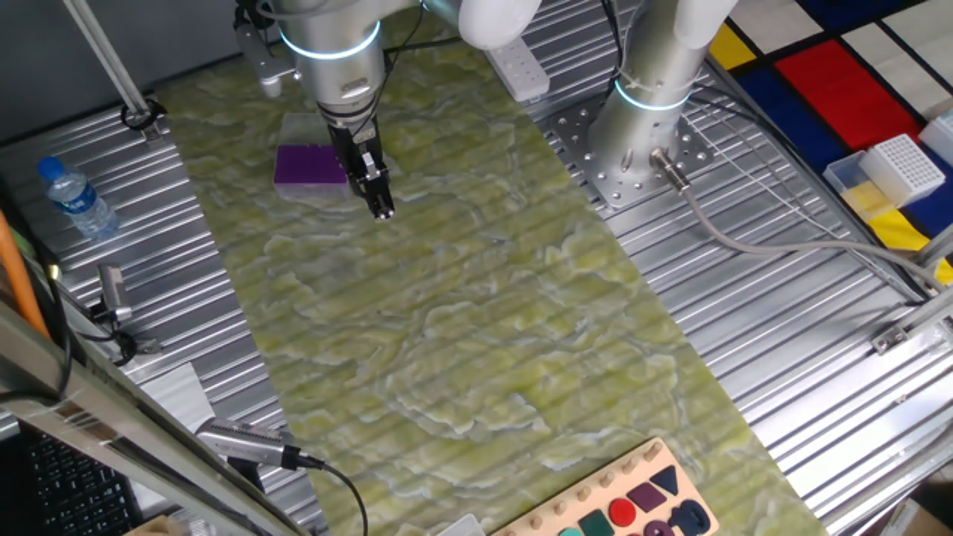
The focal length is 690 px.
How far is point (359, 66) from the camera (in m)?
0.71
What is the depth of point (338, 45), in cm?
67.0
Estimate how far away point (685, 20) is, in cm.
90.9
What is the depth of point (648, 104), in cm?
107.5
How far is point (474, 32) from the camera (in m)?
0.63
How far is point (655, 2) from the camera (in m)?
0.93
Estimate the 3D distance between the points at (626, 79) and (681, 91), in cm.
8.6
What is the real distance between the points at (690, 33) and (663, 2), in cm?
5.8
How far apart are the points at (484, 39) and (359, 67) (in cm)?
14.5
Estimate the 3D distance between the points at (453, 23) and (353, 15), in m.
0.10
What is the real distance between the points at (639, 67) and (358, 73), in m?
0.49
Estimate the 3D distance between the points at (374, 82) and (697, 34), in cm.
47.6
